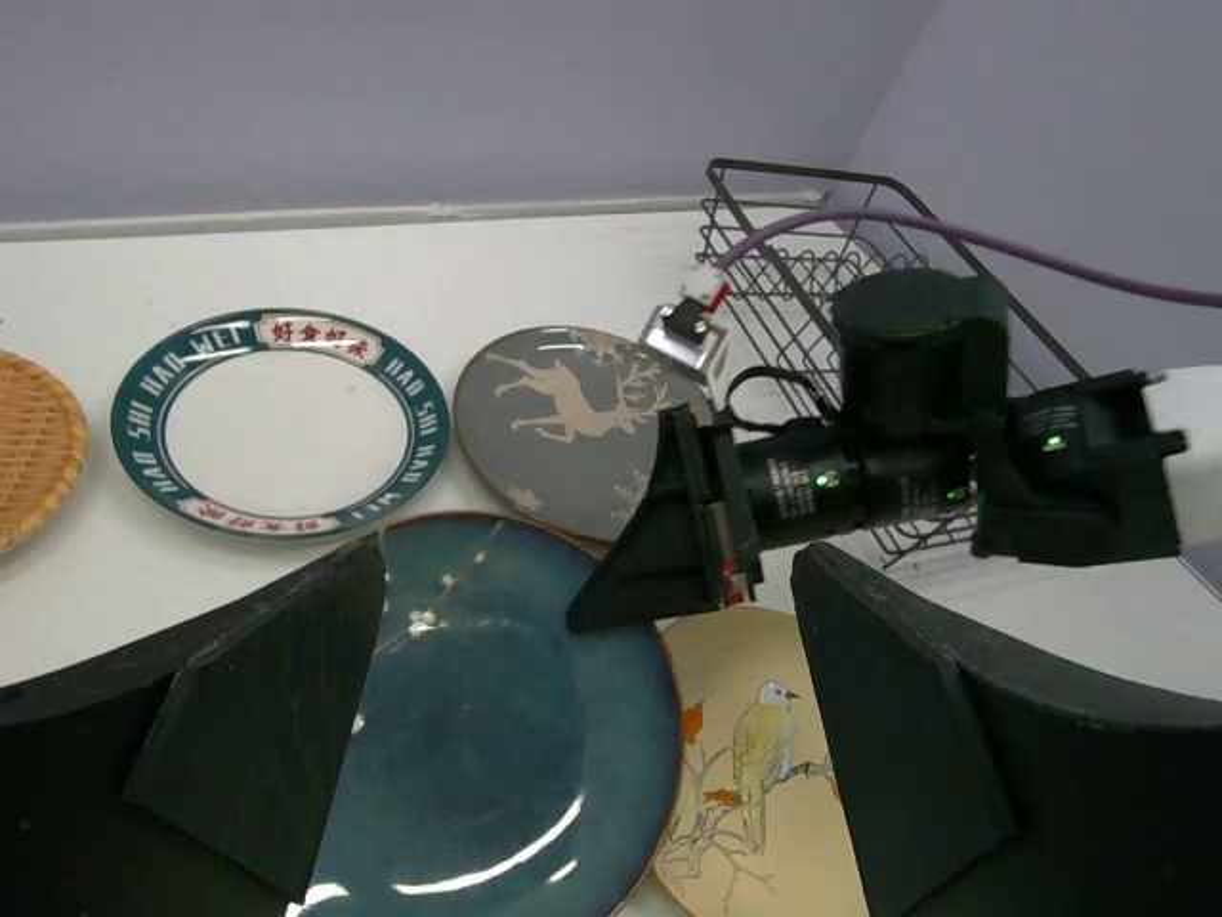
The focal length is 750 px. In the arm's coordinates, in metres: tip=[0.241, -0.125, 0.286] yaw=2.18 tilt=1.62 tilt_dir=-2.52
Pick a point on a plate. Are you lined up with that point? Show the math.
Plate: pixel (264, 425)
Where the gripper would land if it went straight down: (447, 872)
Offset right in the image ~ -0.155 m
Offset up in the image ~ 0.260 m
Image right, in the arm's axes = (cos(yaw), sin(yaw)) = (cos(2.18), sin(2.18)) = (-0.572, 0.820)
Image up, in the arm's axes = (-sin(yaw), cos(yaw)) = (-0.820, -0.572)
Move = offset right * image right + offset up * image up = -0.155 * (-0.572, 0.820) + 0.260 * (-0.820, -0.572) = (-0.125, -0.276) m
New position = tip + move = (0.241, -0.125) + (-0.125, -0.276) = (0.116, -0.401) m
Distance to move = sqrt((-0.125)**2 + (-0.276)**2) = 0.303 m
Lined up (within 0.02 m)? 0.303 >= 0.02, so no
